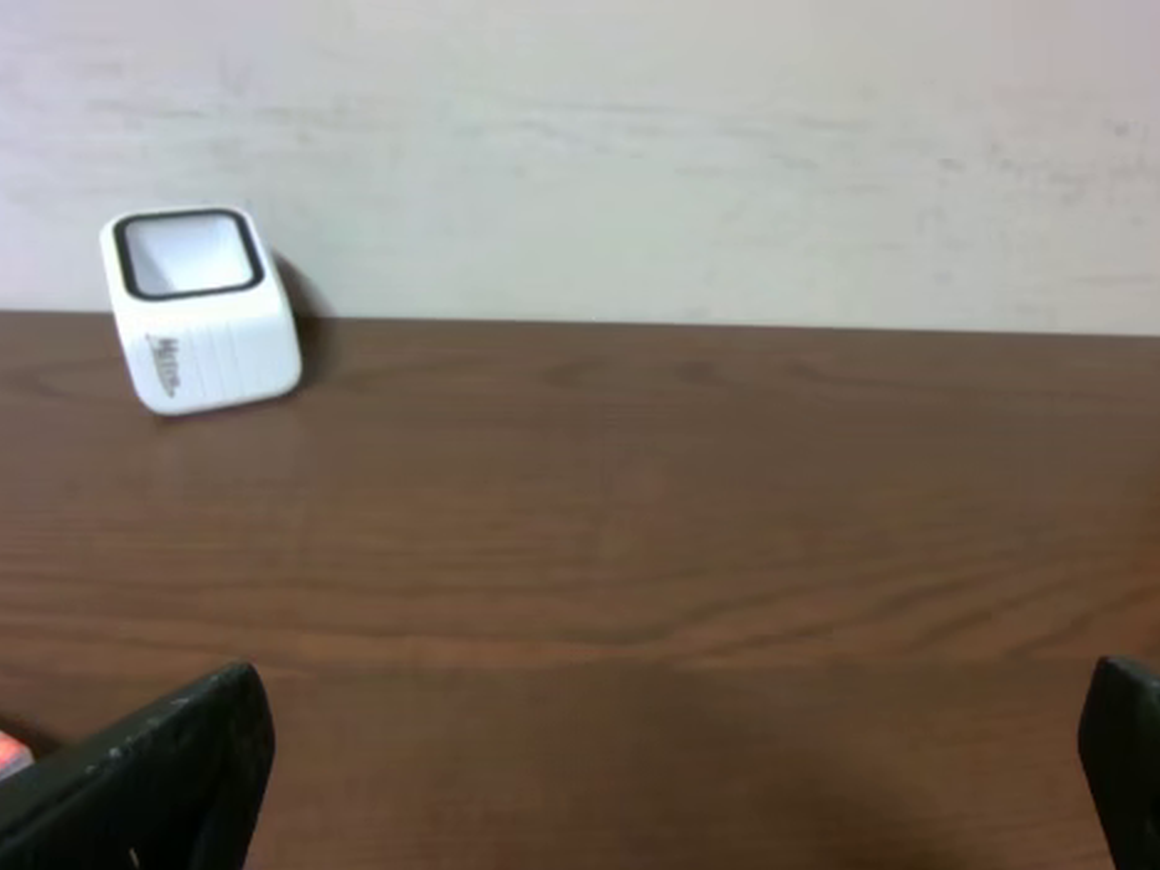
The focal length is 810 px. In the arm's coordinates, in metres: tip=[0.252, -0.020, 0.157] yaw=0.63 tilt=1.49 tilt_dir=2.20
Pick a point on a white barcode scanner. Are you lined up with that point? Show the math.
White barcode scanner: at (204, 313)
Going straight down, the gripper lands: below the image
Error right in the image ~ -0.256 m
Error up in the image ~ 0.354 m
Image right, in the arm's axes = (cos(yaw), sin(yaw)) = (cos(0.63), sin(0.63)) = (0.808, 0.589)
Image up, in the arm's axes = (-sin(yaw), cos(yaw)) = (-0.589, 0.808)
Move = error right * image right + error up * image up = -0.256 * (0.808, 0.589) + 0.354 * (-0.589, 0.808) = (-0.415, 0.135) m
New position = tip + move = (0.252, -0.020) + (-0.415, 0.135) = (-0.163, 0.115) m
Distance to move = sqrt((-0.415)**2 + 0.135**2) = 0.436 m
Lined up (within 0.02 m)? 0.436 >= 0.02, so no
